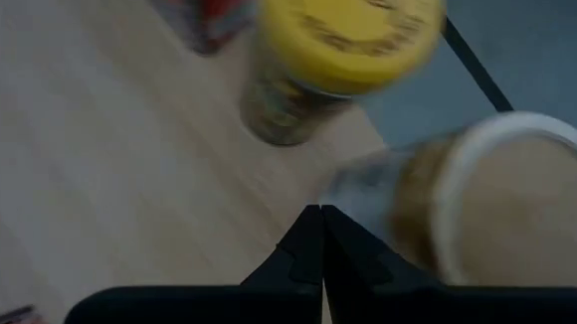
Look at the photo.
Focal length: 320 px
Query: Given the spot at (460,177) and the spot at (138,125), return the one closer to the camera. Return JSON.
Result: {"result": "spot at (460,177)"}
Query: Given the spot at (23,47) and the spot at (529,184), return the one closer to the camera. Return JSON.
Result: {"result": "spot at (529,184)"}
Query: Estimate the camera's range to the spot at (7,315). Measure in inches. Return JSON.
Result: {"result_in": 5.9}
